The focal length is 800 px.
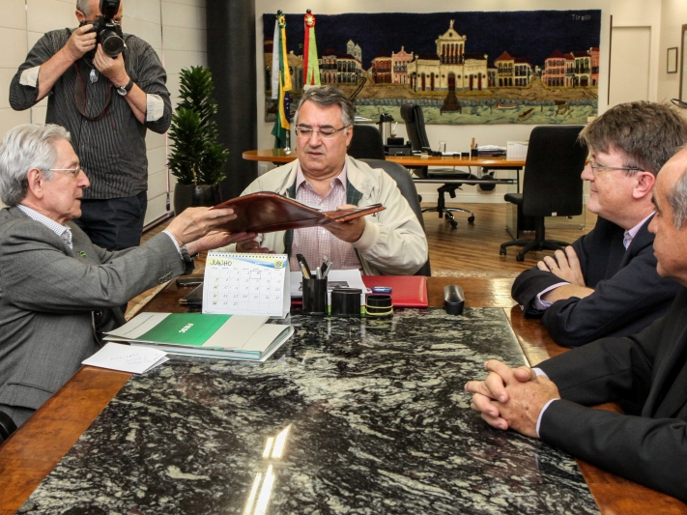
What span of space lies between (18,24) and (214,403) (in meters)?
4.12

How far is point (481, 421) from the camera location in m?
1.45

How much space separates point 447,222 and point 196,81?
3046mm

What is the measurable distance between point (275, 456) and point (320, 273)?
3.17ft

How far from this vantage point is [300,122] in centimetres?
281

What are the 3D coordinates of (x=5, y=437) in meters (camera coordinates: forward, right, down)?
(1.77, -0.75, 0.40)

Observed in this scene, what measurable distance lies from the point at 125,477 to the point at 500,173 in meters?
8.95

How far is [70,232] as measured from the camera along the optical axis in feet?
7.26

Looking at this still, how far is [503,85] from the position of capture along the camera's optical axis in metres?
9.70

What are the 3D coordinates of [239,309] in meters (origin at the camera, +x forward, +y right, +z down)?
(2.13, -0.28, 0.14)

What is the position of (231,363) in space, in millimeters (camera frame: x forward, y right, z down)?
(1791, -252, 239)

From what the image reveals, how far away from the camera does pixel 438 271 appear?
5989mm

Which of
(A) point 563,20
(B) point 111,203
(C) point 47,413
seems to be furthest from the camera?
(A) point 563,20

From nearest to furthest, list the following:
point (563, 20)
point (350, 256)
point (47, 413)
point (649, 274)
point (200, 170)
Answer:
point (47, 413) → point (649, 274) → point (350, 256) → point (200, 170) → point (563, 20)

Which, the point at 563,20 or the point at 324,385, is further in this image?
the point at 563,20

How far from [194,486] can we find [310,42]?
809cm

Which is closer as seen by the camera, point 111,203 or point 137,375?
point 137,375

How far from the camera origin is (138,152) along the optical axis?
11.8 ft

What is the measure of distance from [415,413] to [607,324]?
0.70m

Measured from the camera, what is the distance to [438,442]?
137 centimetres

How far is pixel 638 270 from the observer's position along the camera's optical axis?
1944 millimetres

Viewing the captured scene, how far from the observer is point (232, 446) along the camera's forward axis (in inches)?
53.1

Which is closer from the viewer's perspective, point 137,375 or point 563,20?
point 137,375
